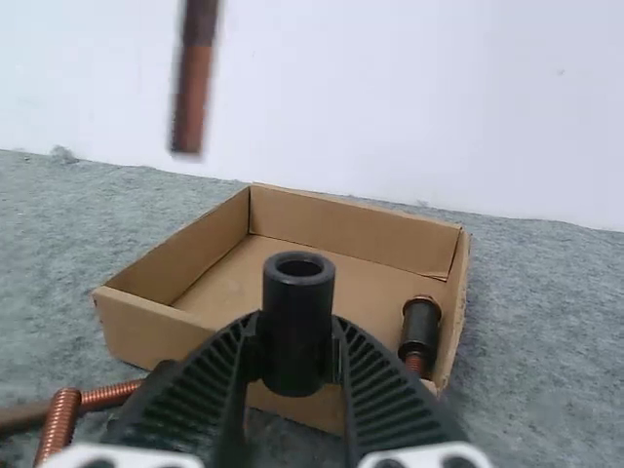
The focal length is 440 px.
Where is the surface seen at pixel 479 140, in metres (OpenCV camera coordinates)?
(0.138, -0.082, 0.386)

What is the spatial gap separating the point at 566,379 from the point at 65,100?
514 mm

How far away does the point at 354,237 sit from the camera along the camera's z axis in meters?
0.30

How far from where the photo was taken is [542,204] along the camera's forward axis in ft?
1.29

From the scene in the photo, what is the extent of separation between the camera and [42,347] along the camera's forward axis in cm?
21.8

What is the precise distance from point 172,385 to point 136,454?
0.75 inches

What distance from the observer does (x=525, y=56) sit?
1.157ft

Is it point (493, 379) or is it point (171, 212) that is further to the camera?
point (171, 212)

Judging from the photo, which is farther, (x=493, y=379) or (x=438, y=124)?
(x=438, y=124)

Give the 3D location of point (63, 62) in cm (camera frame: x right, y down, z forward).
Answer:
(-26.5, -17.6, 45.1)

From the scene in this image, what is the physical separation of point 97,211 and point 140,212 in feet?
0.12

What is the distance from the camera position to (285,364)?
0.11 metres

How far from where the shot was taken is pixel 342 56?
1.262ft

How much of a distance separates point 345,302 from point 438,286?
6.6 cm

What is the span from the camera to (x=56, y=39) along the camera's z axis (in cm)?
44.3

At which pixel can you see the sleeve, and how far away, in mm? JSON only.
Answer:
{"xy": [297, 316], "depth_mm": 107}

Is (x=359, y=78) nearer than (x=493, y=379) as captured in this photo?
No

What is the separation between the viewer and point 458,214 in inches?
15.97
